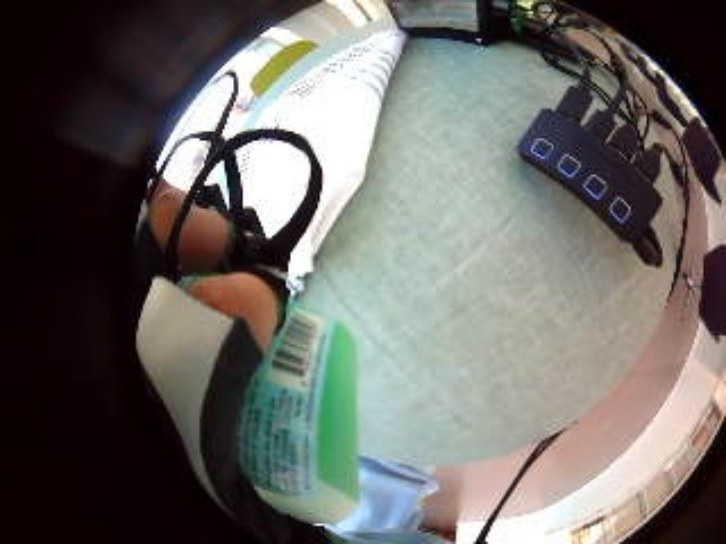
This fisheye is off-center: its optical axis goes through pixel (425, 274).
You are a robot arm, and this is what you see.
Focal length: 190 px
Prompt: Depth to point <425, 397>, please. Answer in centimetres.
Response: 13.0

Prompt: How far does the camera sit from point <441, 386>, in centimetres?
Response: 12.6

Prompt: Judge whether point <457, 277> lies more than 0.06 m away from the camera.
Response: yes

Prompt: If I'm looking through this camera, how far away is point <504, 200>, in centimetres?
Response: 10.7

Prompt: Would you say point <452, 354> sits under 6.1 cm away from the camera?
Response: no

